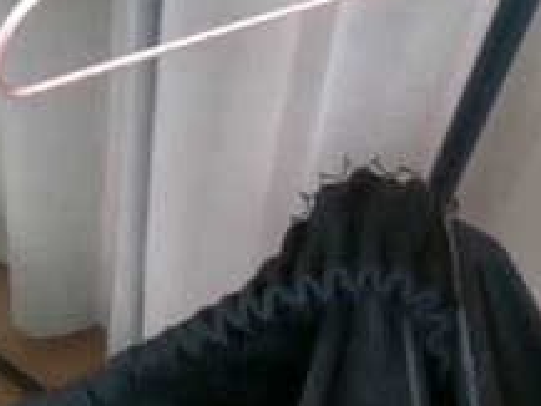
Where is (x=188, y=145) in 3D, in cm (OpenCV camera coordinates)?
(-8.9, -6.3, 94.3)

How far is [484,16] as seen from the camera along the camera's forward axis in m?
0.70

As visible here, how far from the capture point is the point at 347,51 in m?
0.73

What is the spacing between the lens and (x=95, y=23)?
1.01 metres

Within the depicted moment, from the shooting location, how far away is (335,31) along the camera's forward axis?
71.7cm

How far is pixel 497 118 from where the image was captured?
27.95 inches

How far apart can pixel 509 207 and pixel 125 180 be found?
0.51 meters

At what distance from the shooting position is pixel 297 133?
914 mm

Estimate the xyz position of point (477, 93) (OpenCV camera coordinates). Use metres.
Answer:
(0.118, -0.062, 0.456)

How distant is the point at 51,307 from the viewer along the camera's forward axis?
1.40 m

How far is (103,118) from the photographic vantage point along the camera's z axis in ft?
3.69

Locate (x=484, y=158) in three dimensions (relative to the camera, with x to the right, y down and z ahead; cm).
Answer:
(20.1, -4.2, 74.3)

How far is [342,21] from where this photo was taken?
707 mm
